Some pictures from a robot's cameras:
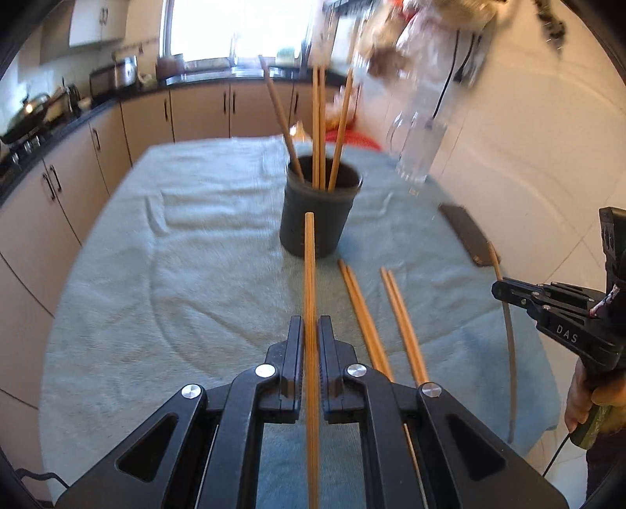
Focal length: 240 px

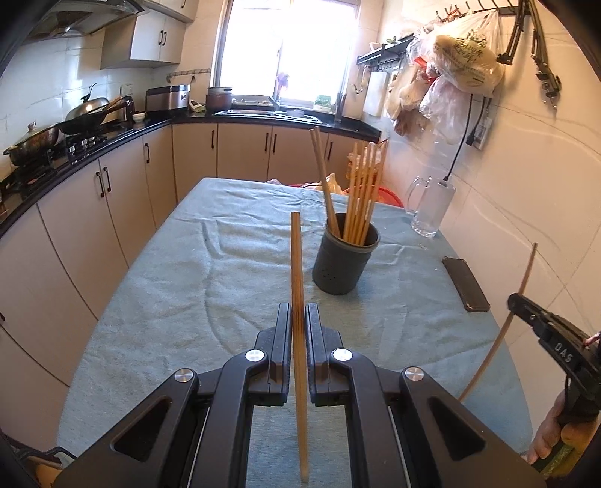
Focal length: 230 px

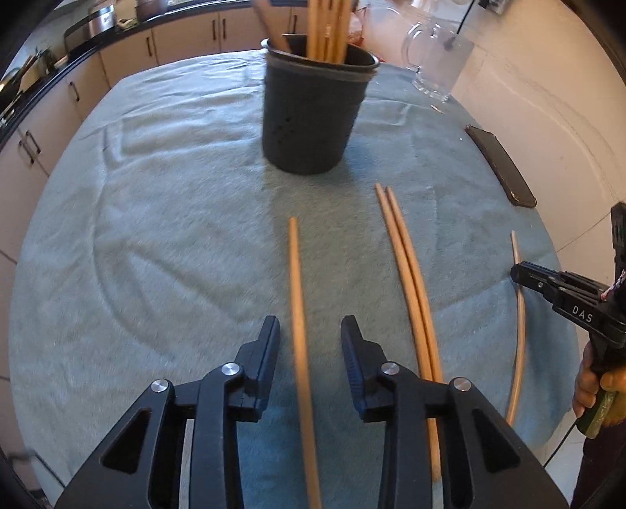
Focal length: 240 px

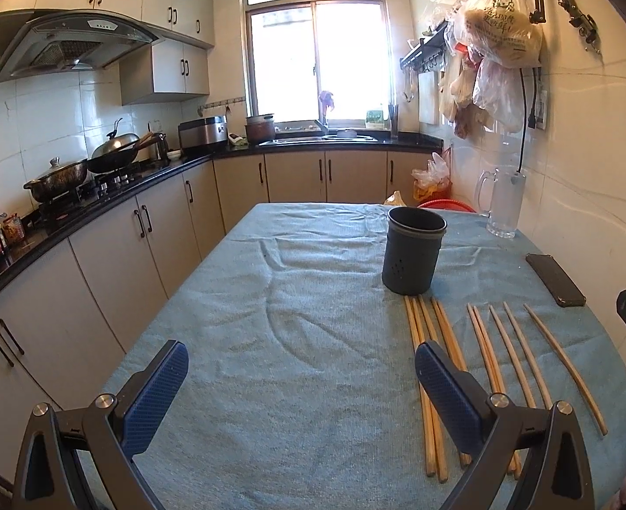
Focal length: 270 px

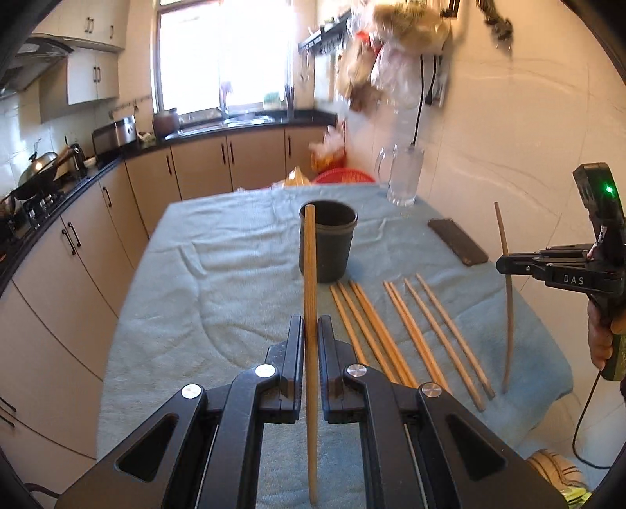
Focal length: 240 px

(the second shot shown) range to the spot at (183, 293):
0.298 meters
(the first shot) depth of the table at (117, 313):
0.191 meters
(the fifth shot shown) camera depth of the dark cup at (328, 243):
0.318 meters
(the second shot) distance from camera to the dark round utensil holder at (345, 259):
0.306 meters
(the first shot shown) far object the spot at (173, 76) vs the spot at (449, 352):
the spot at (173, 76)
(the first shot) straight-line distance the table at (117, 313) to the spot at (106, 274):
0.064 meters
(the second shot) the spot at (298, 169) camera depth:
1.530 meters
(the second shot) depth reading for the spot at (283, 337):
0.091 meters
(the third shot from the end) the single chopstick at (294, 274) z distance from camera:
0.154 meters
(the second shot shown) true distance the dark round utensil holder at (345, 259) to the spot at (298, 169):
1.352 meters
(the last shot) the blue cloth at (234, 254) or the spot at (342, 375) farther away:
the blue cloth at (234, 254)
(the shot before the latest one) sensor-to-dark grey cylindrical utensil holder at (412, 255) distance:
0.324 meters
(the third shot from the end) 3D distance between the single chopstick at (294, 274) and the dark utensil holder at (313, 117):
0.106 meters
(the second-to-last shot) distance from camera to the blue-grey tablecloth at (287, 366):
0.256 meters
